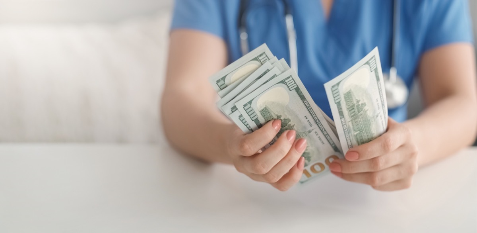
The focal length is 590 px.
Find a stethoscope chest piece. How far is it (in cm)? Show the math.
Location: (395, 89)
Endpoints: (391, 67), (398, 106)
Size in the image = sqrt((398 - 391)^2 + (106 - 67)^2) = 40 px
True size ≈ 5.6 cm
Distance = focal length * true size / size in the image = 590 * 5.6 / 40 = 82.6 cm
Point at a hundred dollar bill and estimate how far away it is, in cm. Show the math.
Location: (293, 118)
Endpoints: (262, 85), (332, 160)
Size in the image = sqrt((332 - 262)^2 + (160 - 85)^2) = 103 px
True size ≈ 9.7 cm
Distance = focal length * true size / size in the image = 590 * 9.7 / 103 = 55.6 cm
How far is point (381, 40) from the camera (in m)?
0.83
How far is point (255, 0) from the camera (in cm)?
82.9
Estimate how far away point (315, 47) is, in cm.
83.3
